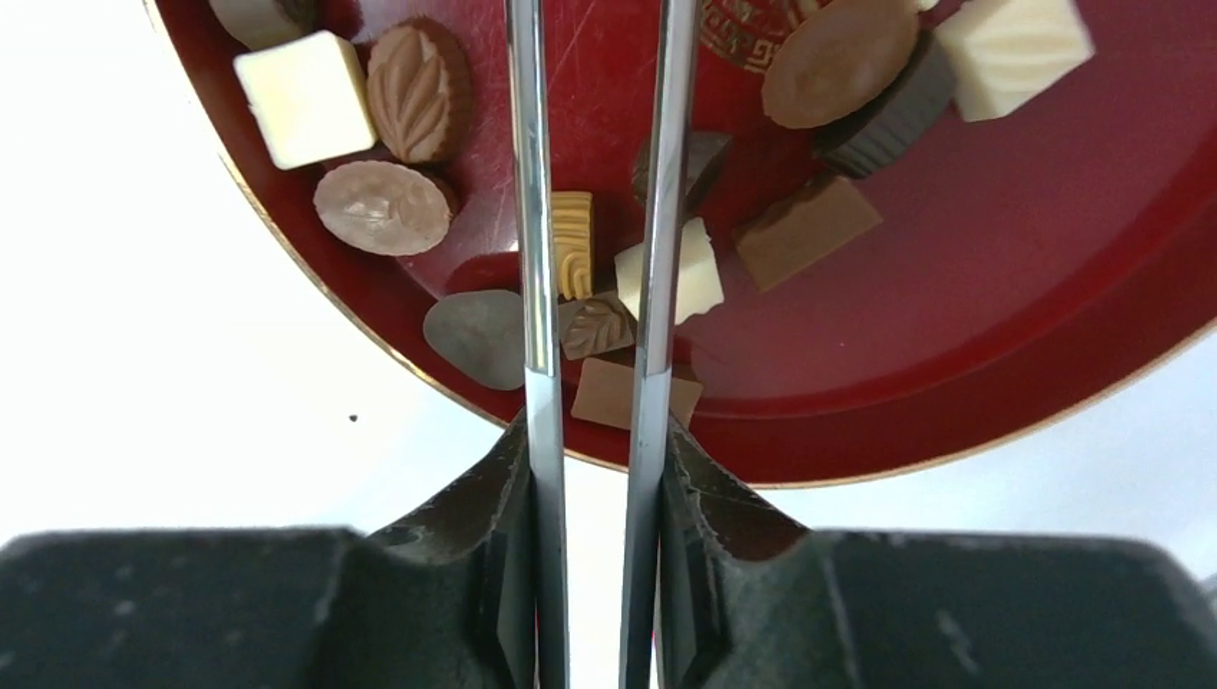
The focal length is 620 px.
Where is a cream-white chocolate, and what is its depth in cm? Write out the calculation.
Location: (302, 78)
Edge pixels: (256, 117), (363, 84)
Size in pixels = √((363 - 256)² + (117 - 84)²) = 112 px
Real size ≈ 2.9 cm
Distance = focal length · real size / size in pixels = 620 · 2.9 / 112 = 16.1 cm
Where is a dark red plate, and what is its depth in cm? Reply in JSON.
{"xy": [1028, 280], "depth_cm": 18.5}
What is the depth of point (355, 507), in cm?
23.1
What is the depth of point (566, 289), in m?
0.162
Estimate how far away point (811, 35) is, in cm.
14.4
